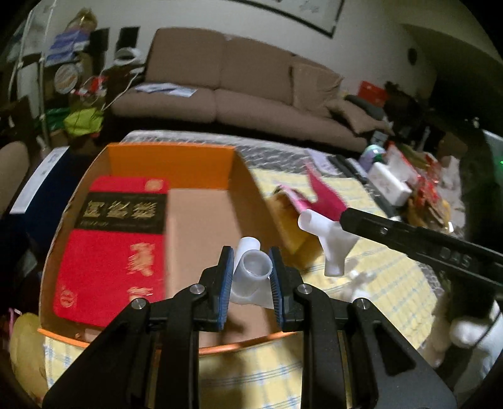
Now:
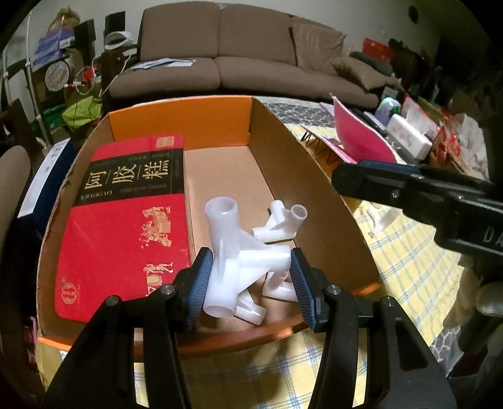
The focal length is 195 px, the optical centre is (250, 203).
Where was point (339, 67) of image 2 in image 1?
[332, 109]
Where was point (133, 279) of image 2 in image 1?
[120, 297]
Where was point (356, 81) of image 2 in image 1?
[348, 124]
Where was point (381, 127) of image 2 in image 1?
[362, 174]
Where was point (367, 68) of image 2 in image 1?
[359, 112]
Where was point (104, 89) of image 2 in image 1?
[107, 104]
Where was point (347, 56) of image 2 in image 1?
[342, 98]
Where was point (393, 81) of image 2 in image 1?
[383, 126]
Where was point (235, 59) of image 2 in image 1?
[233, 94]
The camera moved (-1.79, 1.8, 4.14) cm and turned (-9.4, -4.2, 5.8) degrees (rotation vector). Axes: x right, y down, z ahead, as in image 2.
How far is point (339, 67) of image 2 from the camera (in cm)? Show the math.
Same point in image 1: (332, 109)
Lens distortion: too large to triangulate
Depth ≈ 122.5 cm
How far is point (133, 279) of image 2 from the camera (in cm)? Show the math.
Same point in image 1: (120, 297)
Lens distortion: too large to triangulate
Depth ≈ 10.2 cm
